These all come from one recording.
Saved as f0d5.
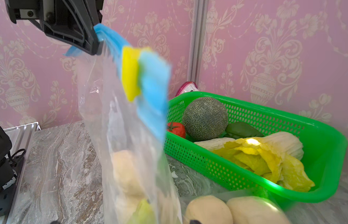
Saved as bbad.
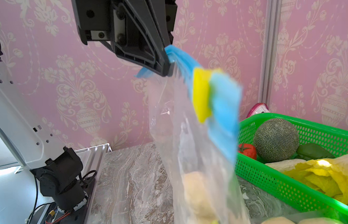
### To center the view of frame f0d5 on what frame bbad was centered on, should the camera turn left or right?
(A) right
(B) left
B

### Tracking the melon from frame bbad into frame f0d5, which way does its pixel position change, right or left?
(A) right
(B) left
B

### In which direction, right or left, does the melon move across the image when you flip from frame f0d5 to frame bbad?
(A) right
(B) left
A

